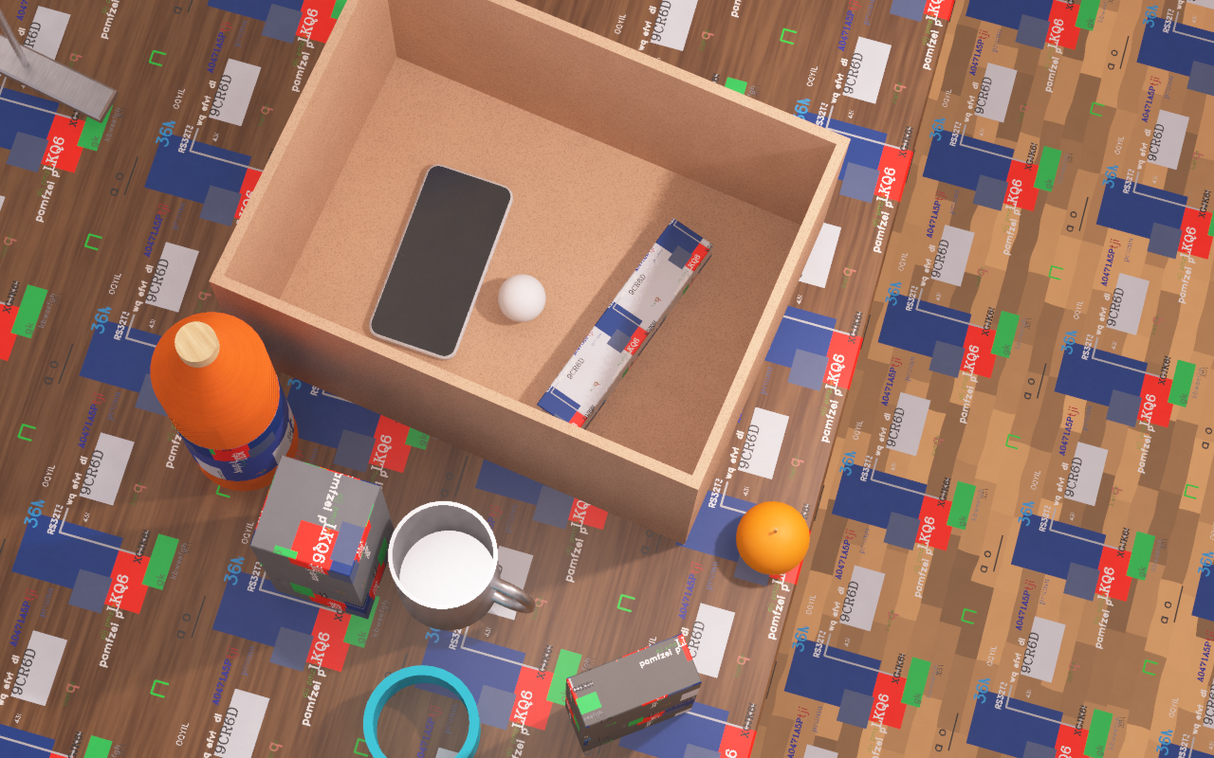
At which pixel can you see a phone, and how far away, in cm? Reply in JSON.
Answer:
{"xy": [441, 261], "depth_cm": 222.3}

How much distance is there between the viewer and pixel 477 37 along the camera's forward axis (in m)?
2.146

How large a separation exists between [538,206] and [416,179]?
0.105 m

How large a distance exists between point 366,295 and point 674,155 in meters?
0.283

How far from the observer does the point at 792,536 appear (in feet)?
6.985

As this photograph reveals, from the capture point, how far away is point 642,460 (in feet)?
6.465

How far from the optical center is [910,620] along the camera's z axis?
289.9 centimetres

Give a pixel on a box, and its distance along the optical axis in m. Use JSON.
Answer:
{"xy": [627, 326], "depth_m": 2.185}

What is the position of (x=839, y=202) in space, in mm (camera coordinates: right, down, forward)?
(198, -150, 2254)

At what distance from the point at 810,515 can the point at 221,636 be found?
49.1 centimetres

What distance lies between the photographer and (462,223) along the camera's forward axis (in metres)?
2.232

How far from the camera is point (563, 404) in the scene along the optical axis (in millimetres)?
2168

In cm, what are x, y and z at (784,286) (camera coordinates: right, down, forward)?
(13.4, -7.0, 200.6)

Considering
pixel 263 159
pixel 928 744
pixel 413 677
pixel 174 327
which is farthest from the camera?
pixel 928 744

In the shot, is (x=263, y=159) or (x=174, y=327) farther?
(x=263, y=159)

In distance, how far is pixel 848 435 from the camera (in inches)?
116.07

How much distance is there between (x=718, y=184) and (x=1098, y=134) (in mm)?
939

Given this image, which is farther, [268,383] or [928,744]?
[928,744]

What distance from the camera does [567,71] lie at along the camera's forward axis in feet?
6.997
